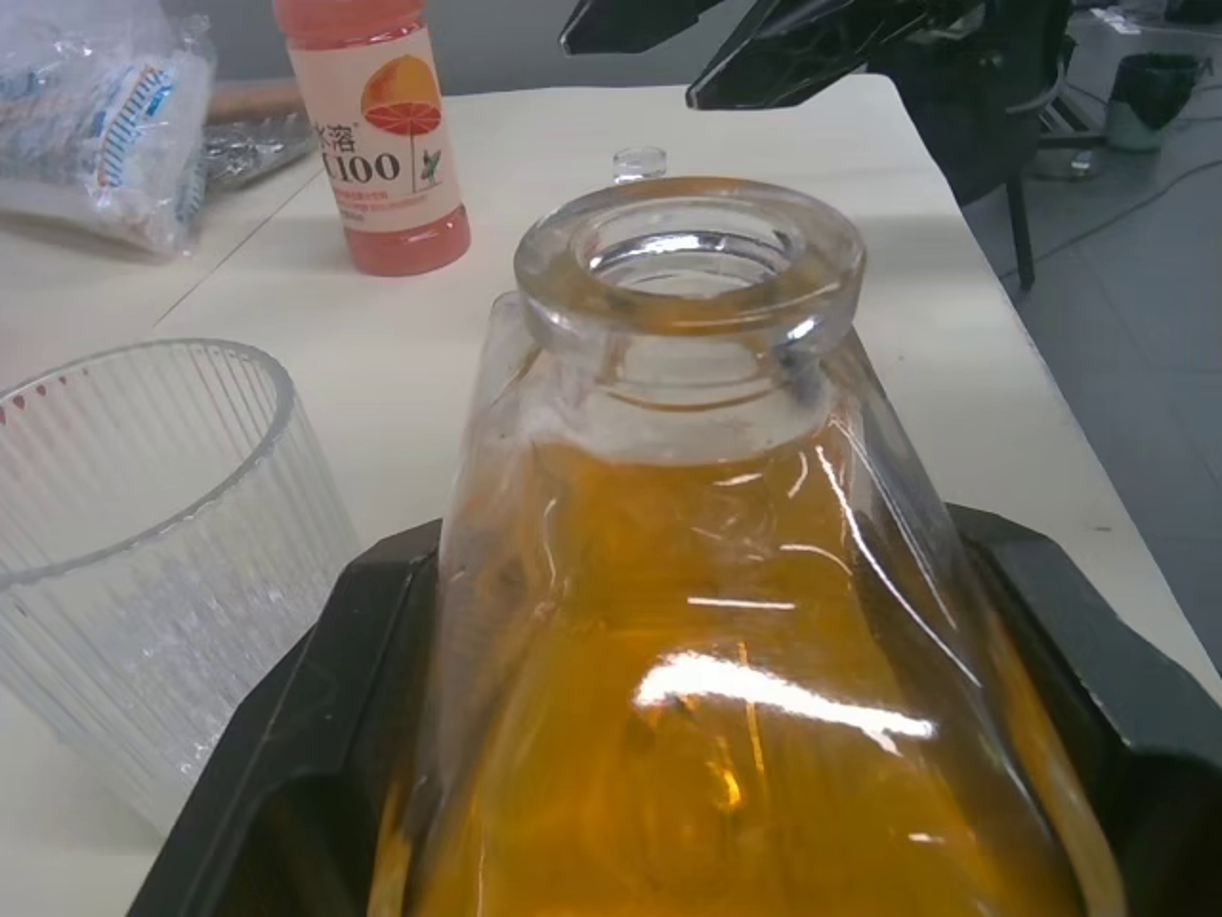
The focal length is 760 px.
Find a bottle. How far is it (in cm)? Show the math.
Position in the image: (363, 52)
Edge pixels: (320, 142), (442, 116)
Size in the image = sqrt((442 - 320)^2 + (142 - 116)^2) = 125 px
Actual size: about 5.6 cm
Depth = focal length * actual size / size in the image = 760 * 5.6 / 125 = 34.0 cm
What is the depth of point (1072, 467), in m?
0.232
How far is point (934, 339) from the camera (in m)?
0.289
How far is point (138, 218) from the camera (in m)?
0.390
